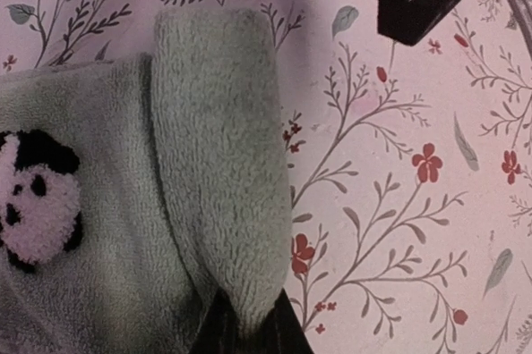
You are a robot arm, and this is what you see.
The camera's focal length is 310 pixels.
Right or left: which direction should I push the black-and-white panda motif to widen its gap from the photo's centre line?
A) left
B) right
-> A)
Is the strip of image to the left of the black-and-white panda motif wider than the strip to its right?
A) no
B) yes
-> A)
